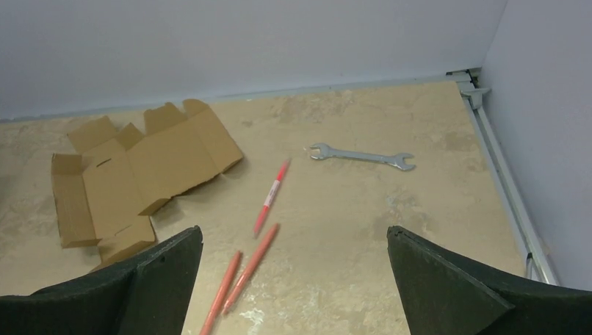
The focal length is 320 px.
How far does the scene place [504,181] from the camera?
0.471 meters

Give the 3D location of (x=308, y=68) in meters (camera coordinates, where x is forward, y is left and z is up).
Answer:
(0.652, -0.025, 0.202)

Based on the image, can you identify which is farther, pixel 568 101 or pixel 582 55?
pixel 568 101

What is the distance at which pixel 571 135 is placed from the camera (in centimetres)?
38.6

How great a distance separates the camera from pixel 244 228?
49.3cm

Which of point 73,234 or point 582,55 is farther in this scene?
point 73,234

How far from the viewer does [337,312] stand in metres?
0.401

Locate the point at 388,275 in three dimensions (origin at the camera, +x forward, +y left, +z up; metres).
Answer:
(0.417, -0.123, -0.142)

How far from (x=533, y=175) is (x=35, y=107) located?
3.432ft

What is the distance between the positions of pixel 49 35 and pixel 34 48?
0.196ft

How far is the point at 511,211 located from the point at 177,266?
47.6cm

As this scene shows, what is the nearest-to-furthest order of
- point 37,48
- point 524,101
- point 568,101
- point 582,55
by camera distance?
1. point 582,55
2. point 568,101
3. point 524,101
4. point 37,48

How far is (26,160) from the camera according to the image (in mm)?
671

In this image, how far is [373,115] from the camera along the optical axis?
0.584 meters

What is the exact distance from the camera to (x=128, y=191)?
0.575 m

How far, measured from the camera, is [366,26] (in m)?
0.572

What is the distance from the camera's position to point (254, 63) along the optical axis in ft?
2.124

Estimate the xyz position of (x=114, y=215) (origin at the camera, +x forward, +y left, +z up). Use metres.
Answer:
(0.548, 0.313, -0.083)

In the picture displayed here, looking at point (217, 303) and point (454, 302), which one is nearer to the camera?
point (454, 302)

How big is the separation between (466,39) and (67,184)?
0.782 metres

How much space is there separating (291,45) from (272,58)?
0.048m

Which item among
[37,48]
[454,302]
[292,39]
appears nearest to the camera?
[454,302]

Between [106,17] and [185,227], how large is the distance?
414 millimetres
